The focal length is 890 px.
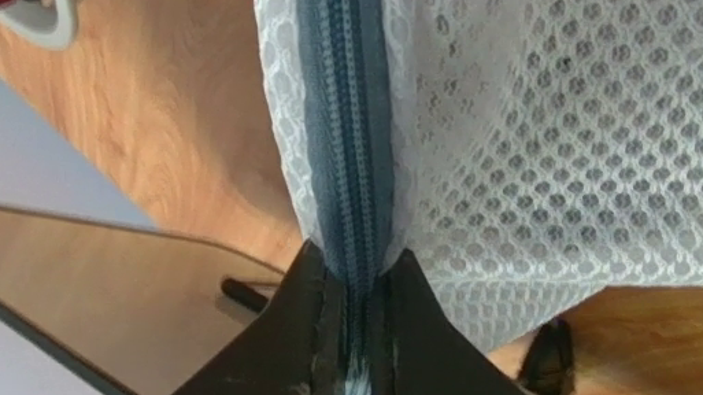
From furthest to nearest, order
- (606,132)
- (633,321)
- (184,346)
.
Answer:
(633,321), (184,346), (606,132)

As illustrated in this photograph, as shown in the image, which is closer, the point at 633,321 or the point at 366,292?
the point at 366,292

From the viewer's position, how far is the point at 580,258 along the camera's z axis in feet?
0.484

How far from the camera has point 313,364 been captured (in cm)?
9.0

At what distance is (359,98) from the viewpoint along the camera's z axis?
10.8cm

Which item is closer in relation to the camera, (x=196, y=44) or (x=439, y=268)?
(x=439, y=268)

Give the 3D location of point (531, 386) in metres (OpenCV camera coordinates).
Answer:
(0.102, 0.107, 0.507)

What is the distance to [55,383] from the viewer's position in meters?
0.916

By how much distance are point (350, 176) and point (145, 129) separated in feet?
2.126

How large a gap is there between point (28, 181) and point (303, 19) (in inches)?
36.64

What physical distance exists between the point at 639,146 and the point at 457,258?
0.034 metres

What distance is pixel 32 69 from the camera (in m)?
0.830

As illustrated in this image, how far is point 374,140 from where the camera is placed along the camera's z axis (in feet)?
0.366

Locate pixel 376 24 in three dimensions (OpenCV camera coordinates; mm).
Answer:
(3, -21, 105)

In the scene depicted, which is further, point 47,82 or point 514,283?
point 47,82

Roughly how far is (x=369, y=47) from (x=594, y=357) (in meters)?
0.432

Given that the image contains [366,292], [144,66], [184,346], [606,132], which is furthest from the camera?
[144,66]

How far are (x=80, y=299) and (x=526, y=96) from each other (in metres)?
0.305

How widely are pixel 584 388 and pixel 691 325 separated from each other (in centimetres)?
13.3

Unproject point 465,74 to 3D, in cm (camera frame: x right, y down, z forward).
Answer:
(1.6, -1.7, 12.0)

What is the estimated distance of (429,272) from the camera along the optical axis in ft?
0.468

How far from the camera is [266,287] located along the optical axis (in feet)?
1.781

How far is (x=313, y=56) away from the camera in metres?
0.106
